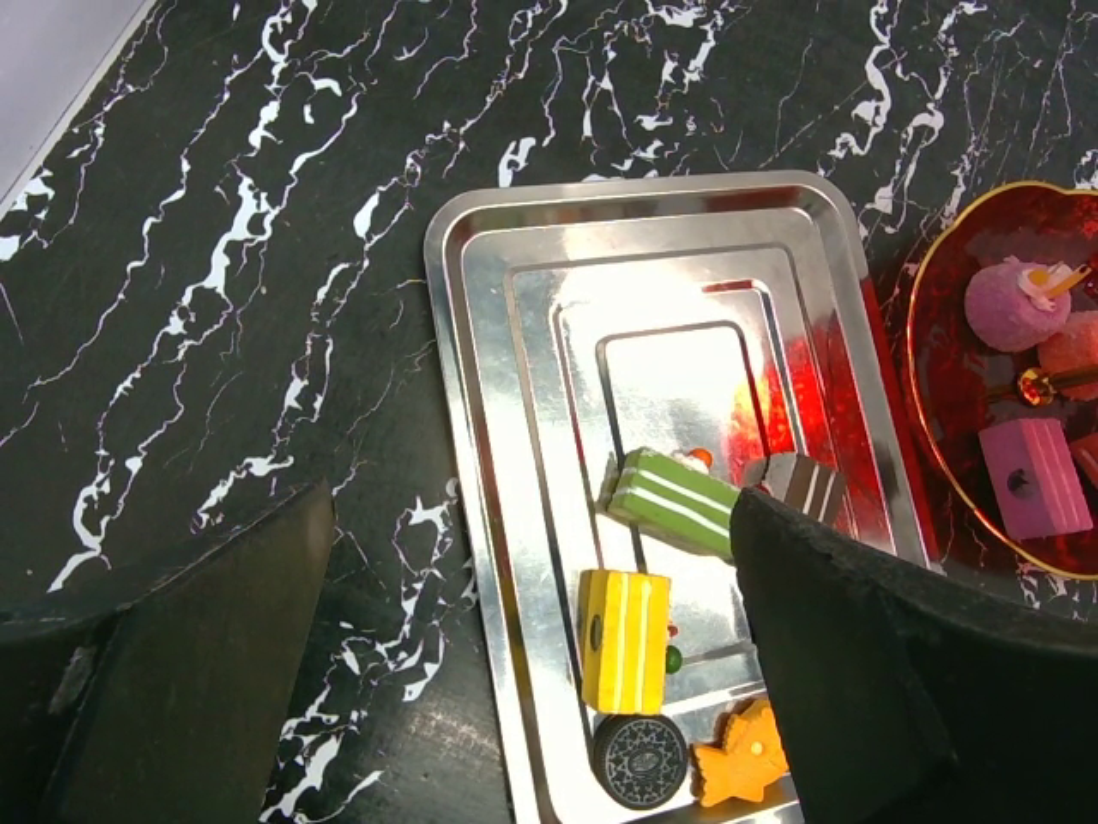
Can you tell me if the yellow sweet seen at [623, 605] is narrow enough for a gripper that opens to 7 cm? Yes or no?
yes
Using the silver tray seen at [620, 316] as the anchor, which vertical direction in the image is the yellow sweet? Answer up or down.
down
